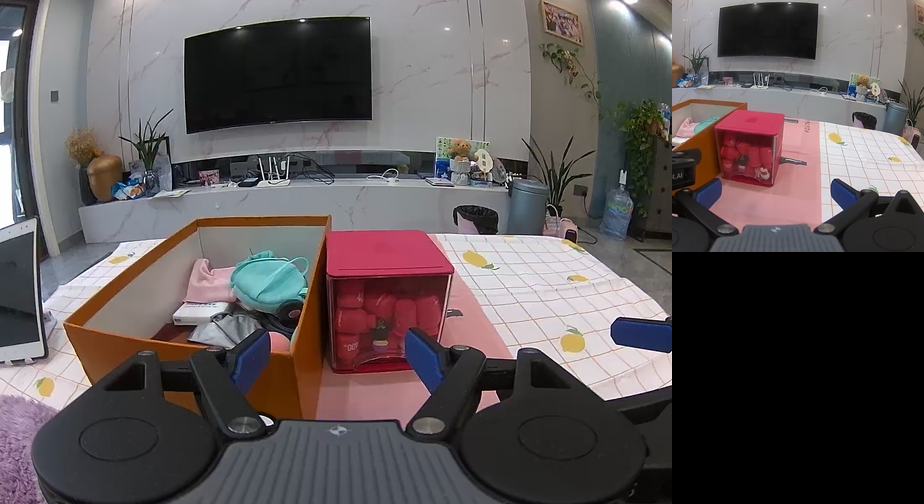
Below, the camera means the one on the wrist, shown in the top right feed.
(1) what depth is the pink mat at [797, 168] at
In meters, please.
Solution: 0.400 m
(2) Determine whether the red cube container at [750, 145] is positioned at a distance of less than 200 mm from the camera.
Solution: no
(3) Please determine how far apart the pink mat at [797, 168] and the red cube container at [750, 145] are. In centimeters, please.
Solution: 14.6 cm
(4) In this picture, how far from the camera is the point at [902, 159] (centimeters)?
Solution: 47.7 cm
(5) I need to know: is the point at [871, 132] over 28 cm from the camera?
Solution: yes
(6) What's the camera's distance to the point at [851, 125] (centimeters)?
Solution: 185.9 cm
